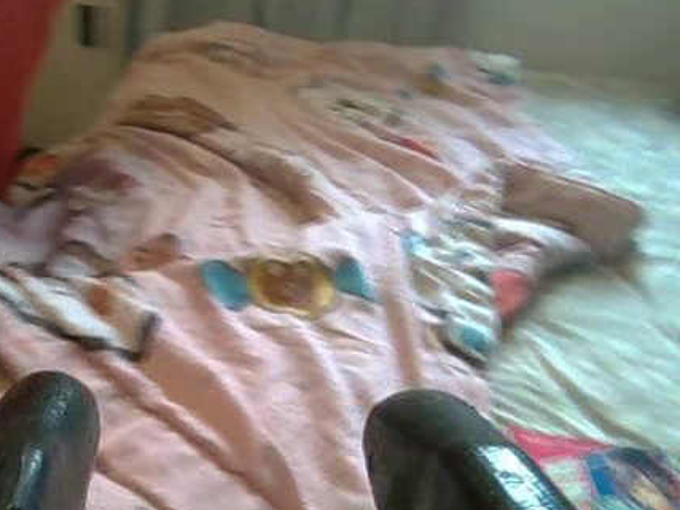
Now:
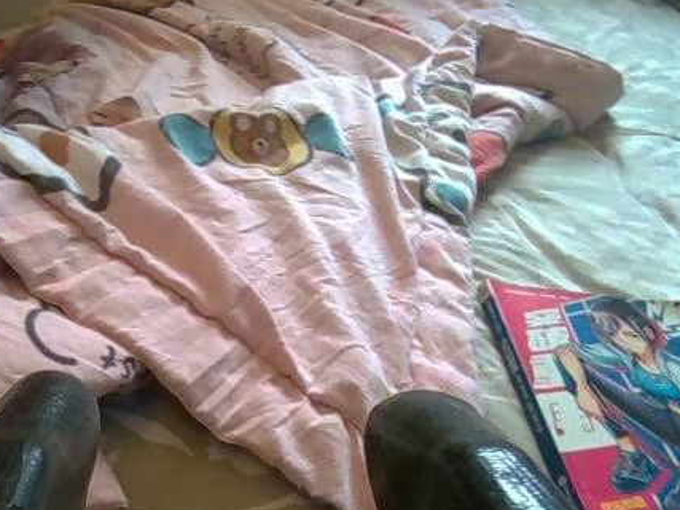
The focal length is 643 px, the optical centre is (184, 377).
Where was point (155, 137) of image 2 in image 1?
[192, 282]
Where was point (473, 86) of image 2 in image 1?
[498, 224]
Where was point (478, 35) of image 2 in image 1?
[502, 174]
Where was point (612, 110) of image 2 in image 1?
[637, 236]
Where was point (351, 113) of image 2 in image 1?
[378, 254]
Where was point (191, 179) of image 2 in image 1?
[225, 326]
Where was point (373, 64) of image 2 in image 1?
[402, 190]
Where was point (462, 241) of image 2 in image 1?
[483, 386]
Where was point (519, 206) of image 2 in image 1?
[542, 341]
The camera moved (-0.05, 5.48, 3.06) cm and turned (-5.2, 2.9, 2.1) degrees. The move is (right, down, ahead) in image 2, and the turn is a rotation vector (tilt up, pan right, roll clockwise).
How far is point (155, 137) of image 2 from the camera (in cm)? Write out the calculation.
Match in image 1: (192, 282)
Lens distortion: small
Without the rotation = (192, 282) rotated by (5.2, -2.9, -2.1) degrees = (155, 222)
Disparity in y = 222 - 137 = 85 px
Pixels from centre = 222 - 377 = -155 px
Depth = (focal length × move down - pixels from centre × move ahead) / disparity = (643 × 5.48 - (-155) × 3.06) / 85 = (3523.64 - (-474.3)) / 85 = 3997.94 / 85 = 47.0 cm
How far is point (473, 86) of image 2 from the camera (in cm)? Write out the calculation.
Match in image 1: (498, 224)
Lens distortion: small
Without the rotation = (498, 224) rotated by (5.2, -2.9, -2.1) degrees = (460, 154)
Disparity in y = 154 - 86 = 68 px
Pixels from centre = 154 - 377 = -223 px
Depth = (focal length × move down - pixels from centre × move ahead) / disparity = (643 × 5.48 - (-223) × 3.06) / 68 = (3523.64 - (-682.38)) / 68 = 4206.02 / 68 = 61.9 cm
